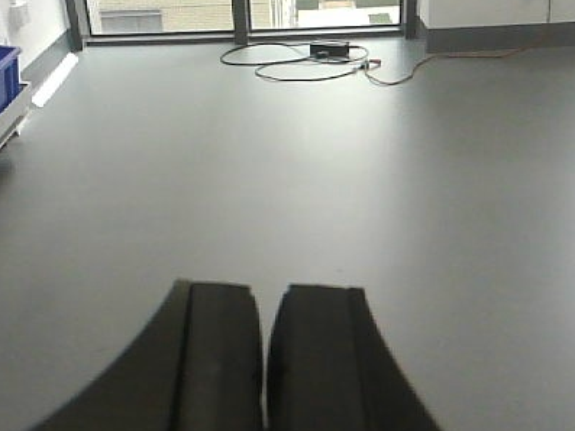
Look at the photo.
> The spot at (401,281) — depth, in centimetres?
Roughly 163.3 cm.
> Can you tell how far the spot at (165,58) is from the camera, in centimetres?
It's about 314.7 cm away.
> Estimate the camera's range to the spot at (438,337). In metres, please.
It's roughly 1.468 m from the lens.
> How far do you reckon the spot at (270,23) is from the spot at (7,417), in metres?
About 2.398 m, straight-line.
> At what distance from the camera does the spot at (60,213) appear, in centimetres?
That's 195.1 cm.
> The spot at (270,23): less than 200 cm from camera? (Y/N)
N
